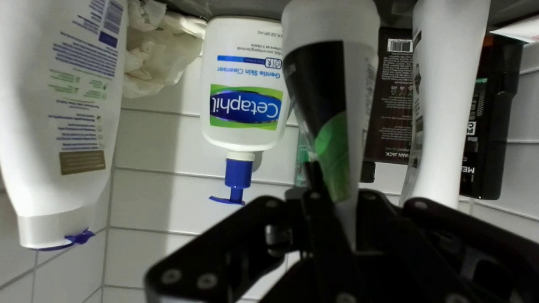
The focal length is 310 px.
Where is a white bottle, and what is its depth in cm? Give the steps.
Pixel: (244, 100)
Endpoints: (244, 17), (244, 188)
Size in the image = 188 - 17 = 171 px
Real size ≈ 18.6 cm
Distance from the camera = focal length * real size / size in the image = 310 * 18.6 / 171 = 33.7 cm
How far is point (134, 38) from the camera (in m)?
0.314
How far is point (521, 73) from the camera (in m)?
0.330
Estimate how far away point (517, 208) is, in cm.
33.1
